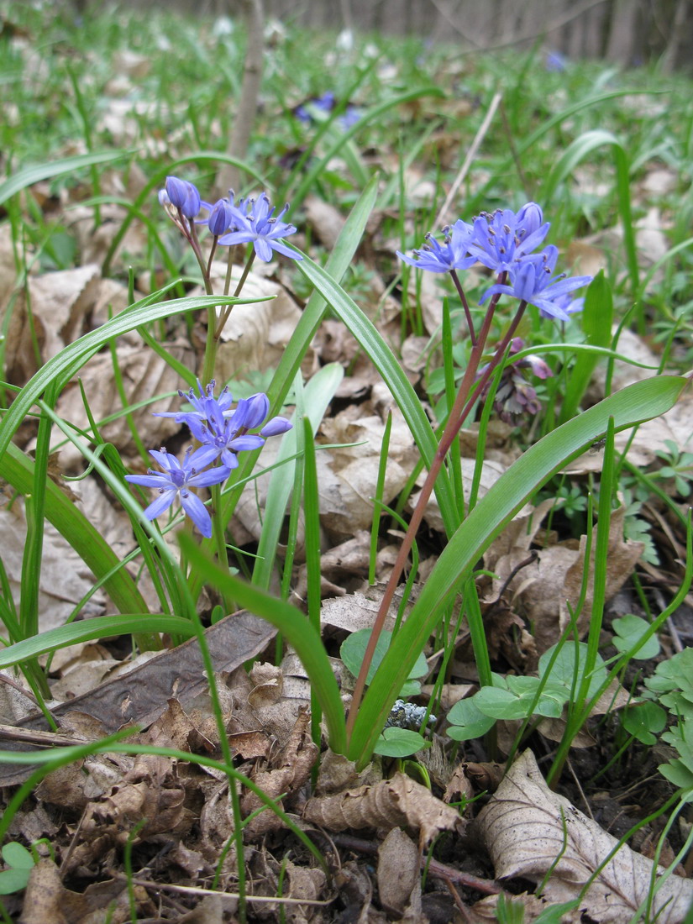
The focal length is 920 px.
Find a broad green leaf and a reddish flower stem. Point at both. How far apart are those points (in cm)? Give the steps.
Broad green leaf: at (389, 379), depth ~ 22.2 cm
Reddish flower stem: at (432, 477), depth ~ 20.3 cm
Difference across the image ~ 2.5 cm
Depth difference = 22.2 - 20.3 = 1.9 cm
Total distance = sqrt(difference across the image**2 + depth difference**2) = sqrt(2.5**2 + 1.9**2) = 3.1 cm
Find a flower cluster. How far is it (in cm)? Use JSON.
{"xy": [506, 258], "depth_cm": 19.7}
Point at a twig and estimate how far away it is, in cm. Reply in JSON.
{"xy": [228, 895], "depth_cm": 19.3}
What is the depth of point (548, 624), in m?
0.266
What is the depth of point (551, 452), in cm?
20.7
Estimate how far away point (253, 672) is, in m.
0.241
